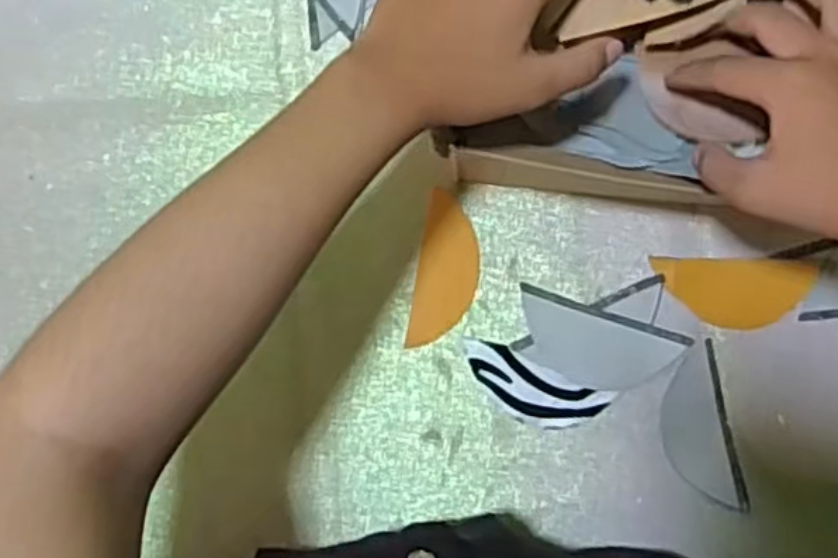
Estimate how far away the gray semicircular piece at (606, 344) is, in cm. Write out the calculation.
Endpoints: (520, 287), (693, 343)
Physical size ≈ 11.7 cm
Apparent size = √((693 − 520)² + (343 − 287)²) = 182 px
Focal length ≈ 890 px
Distance = focal length × physical size ÷ apparent size = 890 × 11.7 ÷ 182 = 57.2 cm
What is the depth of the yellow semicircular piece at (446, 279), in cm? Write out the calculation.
Endpoints: (445, 190), (419, 348)
Physical size ≈ 10.5 cm
Apparent size = √((445 − 419)² + (348 − 190)²) = 160 px
Distance = focal length × physical size ÷ apparent size = 890 × 10.5 ÷ 160 = 58.4 cm
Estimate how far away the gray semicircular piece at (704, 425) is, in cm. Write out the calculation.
Endpoints: (700, 340), (739, 513)
Physical size ≈ 11.4 cm
Apparent size = √((739 − 700)² + (513 − 340)²) = 177 px
Distance = focal length × physical size ÷ apparent size = 890 × 11.4 ÷ 177 = 57.3 cm
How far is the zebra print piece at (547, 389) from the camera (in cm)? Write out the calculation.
Endpoints: (465, 343), (608, 409)
Physical size ≈ 10.1 cm
Apparent size = √((608 − 465)² + (409 − 343)²) = 157 px
Distance = focal length × physical size ÷ apparent size = 890 × 10.1 ÷ 157 = 57.3 cm
